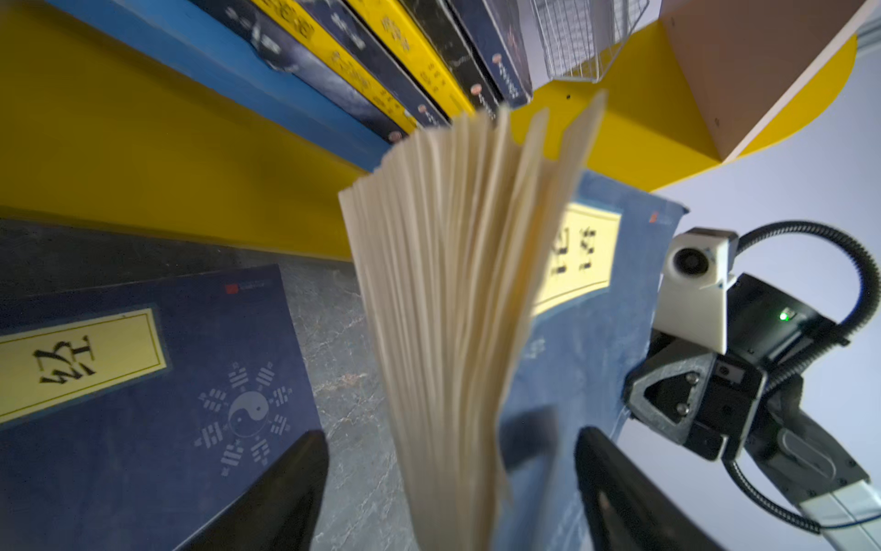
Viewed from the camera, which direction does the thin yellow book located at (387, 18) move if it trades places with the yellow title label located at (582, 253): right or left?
right

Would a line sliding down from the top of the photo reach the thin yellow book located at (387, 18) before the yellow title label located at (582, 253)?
yes

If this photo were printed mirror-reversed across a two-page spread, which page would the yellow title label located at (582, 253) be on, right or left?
left

